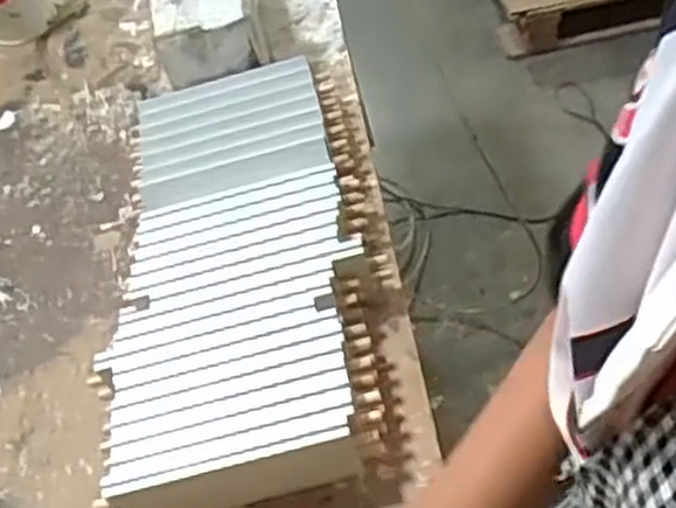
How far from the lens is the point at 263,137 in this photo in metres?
0.81

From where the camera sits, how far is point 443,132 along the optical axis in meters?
2.00

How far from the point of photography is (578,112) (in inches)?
84.53

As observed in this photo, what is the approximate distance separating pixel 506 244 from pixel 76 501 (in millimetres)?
1353

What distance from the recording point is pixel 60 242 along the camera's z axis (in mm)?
869

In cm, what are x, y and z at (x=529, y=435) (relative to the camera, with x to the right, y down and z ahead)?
(9.2, 8.7, 41.4)

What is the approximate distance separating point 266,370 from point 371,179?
10.51 inches

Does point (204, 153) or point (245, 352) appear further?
point (204, 153)

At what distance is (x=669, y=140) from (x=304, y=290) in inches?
16.67

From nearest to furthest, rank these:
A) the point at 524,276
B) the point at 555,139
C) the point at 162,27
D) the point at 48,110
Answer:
the point at 162,27 < the point at 48,110 < the point at 524,276 < the point at 555,139

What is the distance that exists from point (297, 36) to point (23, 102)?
1.139 ft

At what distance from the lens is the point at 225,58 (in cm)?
88.1

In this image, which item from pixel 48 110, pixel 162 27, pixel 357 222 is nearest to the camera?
pixel 357 222

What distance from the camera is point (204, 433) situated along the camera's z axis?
61.3cm

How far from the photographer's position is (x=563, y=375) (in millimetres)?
391

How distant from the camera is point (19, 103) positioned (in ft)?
3.46

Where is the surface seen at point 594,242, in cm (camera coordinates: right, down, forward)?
(9.4, -0.4, 31.8)

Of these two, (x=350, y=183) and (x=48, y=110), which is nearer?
(x=350, y=183)

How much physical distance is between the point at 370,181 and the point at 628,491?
0.55m

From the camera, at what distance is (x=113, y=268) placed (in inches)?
32.70

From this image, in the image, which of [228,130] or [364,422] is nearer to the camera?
[364,422]

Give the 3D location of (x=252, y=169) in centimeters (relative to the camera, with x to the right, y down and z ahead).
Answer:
(-7.8, -7.6, 78.0)

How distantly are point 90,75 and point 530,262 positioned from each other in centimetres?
107.8
